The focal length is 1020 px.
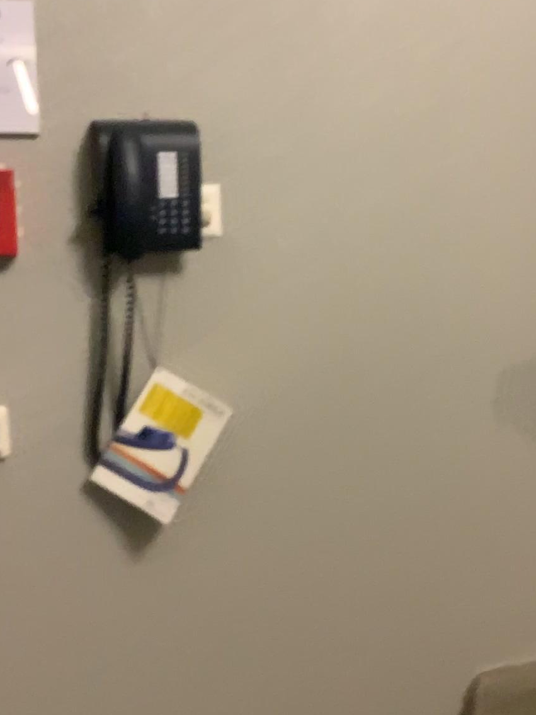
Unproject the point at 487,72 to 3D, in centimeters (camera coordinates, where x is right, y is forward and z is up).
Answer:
(40, 182, 52)

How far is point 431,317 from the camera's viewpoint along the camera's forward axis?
186 cm

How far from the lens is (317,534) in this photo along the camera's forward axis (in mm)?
1848

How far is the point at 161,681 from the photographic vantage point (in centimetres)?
180

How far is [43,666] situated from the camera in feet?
5.67

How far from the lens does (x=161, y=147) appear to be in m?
1.59

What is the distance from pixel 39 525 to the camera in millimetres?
1691

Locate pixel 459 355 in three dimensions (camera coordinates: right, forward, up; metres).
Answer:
(0.36, 1.89, 0.00)

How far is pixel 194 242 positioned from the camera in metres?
1.69

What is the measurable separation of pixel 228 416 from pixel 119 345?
229 mm

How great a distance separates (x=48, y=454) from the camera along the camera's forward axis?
66.0 inches

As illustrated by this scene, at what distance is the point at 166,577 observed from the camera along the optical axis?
5.82ft

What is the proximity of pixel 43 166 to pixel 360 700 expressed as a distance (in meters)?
1.12

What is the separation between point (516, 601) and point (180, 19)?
1257 mm

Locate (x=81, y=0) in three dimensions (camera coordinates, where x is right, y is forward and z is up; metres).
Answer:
(-0.30, 1.58, 0.57)

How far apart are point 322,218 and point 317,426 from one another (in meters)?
0.37
